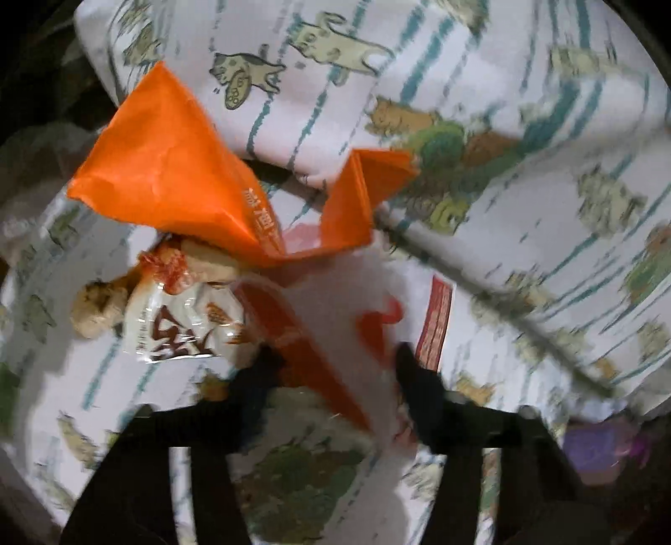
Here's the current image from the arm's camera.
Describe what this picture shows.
A gripper with two black fingers reaches toward crumpled orange, red and white wrappers lying on white fabric printed with cartoon animals and blue-green streaks.
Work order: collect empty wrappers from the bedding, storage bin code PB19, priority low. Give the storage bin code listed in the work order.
PB19
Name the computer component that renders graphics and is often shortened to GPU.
Graphics processing unit
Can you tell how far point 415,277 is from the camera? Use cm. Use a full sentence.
By my estimate, point 415,277 is 17.8 cm from the camera.
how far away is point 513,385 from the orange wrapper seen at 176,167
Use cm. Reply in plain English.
Straight-line distance, the orange wrapper seen at 176,167 to point 513,385: 24.2 cm.
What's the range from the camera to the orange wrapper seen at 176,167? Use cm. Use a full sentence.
Looking through the camera, the orange wrapper seen at 176,167 is about 5.1 cm away.
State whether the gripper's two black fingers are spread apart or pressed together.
Spread apart
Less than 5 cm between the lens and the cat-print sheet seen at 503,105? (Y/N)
N
